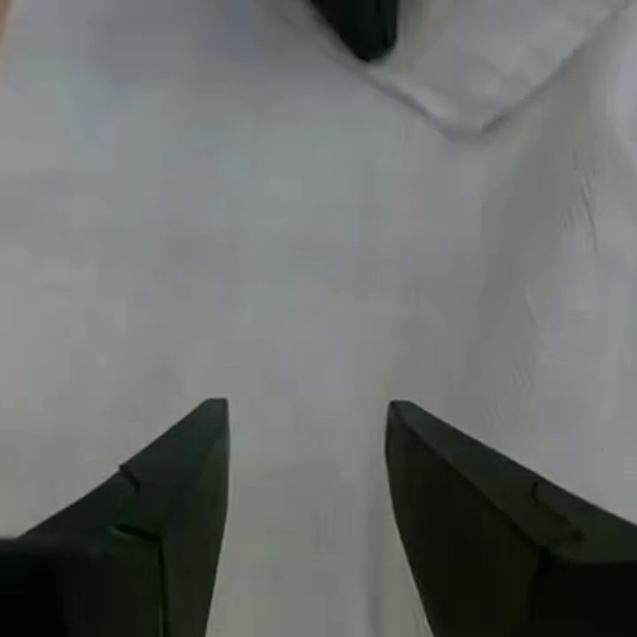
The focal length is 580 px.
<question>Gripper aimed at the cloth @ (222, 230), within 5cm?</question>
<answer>Yes</answer>
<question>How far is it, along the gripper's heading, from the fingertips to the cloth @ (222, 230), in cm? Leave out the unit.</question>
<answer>9</answer>
